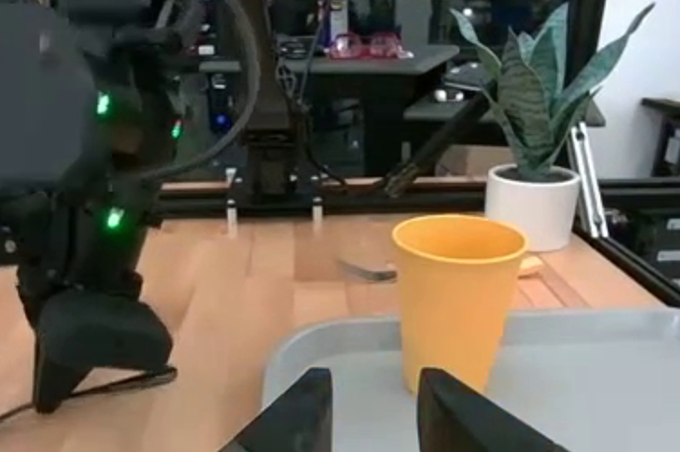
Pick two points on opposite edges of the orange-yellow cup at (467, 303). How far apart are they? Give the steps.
Physical size ≈ 6.7 cm
Endpoints: (400, 303), (510, 303)
Size in pixels = 510 − 400 = 110 px
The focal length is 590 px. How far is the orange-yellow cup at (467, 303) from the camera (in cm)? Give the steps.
Depth = focal length × physical size / size in pixels = 590 × 6.7 / 110 = 35.9 cm
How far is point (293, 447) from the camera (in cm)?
7.3
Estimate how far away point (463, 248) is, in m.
0.392
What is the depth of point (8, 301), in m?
0.555
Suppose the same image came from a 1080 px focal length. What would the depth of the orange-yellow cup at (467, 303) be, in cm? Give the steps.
Depth = focal length × physical size / size in pixels = 1080 × 6.7 / 110 = 65.8 cm
